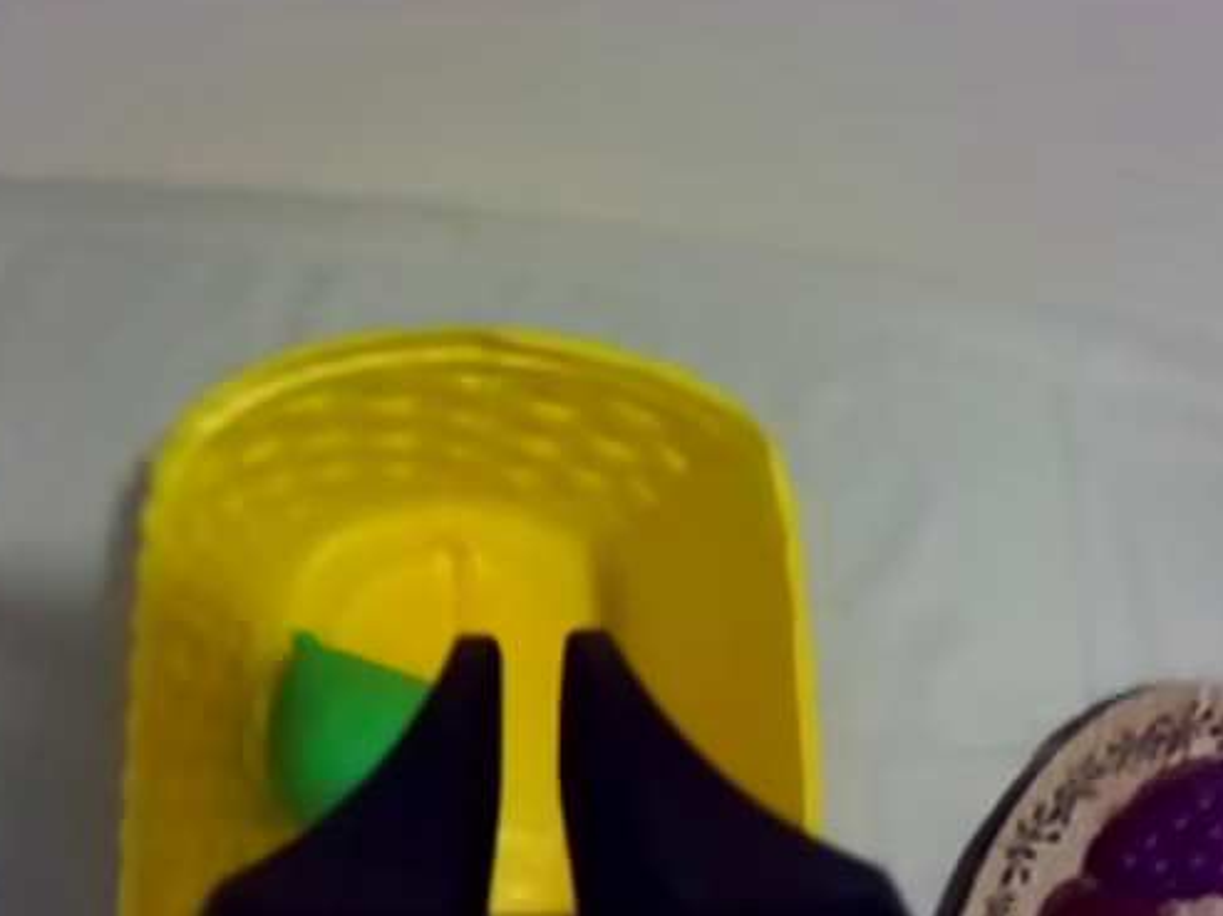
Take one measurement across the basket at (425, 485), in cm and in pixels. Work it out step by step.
Actual size ≈ 19.2 cm
Edges: (135, 627), (805, 616)
Size in pixels = sqrt((805 - 135)^2 + (627 - 616)^2) = 670 px
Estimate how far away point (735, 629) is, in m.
0.293
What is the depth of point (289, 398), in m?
0.286
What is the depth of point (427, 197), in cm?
43.8
